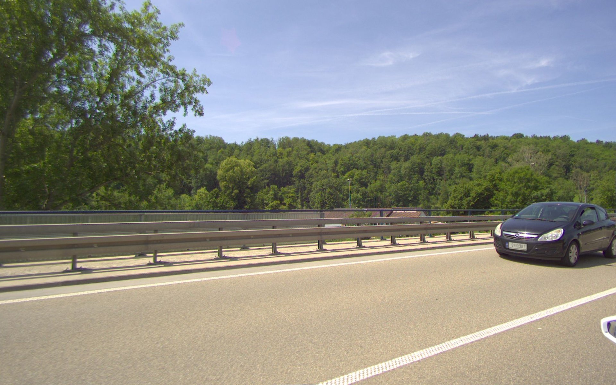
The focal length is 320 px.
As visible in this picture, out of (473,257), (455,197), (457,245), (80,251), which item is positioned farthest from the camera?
(455,197)

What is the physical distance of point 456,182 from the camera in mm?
77277

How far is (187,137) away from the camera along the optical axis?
61.3 feet

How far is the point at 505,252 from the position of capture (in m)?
8.46

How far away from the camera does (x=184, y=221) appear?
21.9 ft

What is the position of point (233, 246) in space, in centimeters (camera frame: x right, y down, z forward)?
(-194, 126, 799)

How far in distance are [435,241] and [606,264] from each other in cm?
387

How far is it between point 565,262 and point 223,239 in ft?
25.6

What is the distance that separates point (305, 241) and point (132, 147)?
18.1 m

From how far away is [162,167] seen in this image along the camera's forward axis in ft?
63.0

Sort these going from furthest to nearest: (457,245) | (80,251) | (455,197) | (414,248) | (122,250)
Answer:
1. (455,197)
2. (457,245)
3. (414,248)
4. (122,250)
5. (80,251)

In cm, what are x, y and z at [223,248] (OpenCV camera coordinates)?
(-210, 125, 765)

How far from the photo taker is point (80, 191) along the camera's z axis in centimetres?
1910

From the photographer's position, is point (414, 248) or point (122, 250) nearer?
point (122, 250)

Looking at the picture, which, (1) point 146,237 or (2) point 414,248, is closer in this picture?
(1) point 146,237

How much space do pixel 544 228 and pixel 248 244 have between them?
7.26 metres

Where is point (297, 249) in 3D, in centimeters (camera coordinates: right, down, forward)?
(-31, 129, 772)

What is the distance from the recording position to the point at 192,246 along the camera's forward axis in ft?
25.8

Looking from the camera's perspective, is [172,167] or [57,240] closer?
[57,240]

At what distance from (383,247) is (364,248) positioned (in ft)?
2.17

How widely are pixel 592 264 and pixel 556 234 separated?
997 millimetres

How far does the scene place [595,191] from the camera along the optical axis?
5831 cm

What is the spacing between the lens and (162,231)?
624 cm
